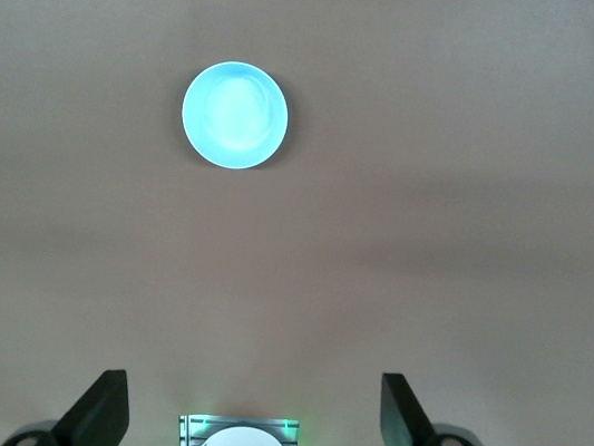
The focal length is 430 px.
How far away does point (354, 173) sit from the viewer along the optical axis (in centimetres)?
56.5

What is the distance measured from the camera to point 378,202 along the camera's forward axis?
580 millimetres

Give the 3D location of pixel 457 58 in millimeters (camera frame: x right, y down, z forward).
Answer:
(193, -198, 521)

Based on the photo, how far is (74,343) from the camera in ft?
2.088

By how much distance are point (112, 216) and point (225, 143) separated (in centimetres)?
18.5

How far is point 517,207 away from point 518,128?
0.108 metres

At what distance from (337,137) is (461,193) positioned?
18.6cm

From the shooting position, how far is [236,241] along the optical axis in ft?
1.938

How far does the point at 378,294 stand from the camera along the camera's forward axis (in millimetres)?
629

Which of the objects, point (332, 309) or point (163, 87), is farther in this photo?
point (332, 309)

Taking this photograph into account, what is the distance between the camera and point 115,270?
23.54 inches

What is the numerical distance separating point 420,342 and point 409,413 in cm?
57.6

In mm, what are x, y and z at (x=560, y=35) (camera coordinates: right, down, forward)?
(313, -224, 517)

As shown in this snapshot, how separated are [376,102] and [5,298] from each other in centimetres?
58.3

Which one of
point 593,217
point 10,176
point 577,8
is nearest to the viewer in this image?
point 577,8

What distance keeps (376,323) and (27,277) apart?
507 mm

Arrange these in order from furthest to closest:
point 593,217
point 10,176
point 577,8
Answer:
1. point 593,217
2. point 10,176
3. point 577,8

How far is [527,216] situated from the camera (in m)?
0.596

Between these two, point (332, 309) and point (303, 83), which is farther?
point (332, 309)

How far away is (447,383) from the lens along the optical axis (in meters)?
0.690

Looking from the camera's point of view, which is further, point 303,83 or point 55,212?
point 55,212

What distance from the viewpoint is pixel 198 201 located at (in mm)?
570

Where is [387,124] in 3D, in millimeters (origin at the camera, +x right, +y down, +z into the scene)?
(113, -124, 545)
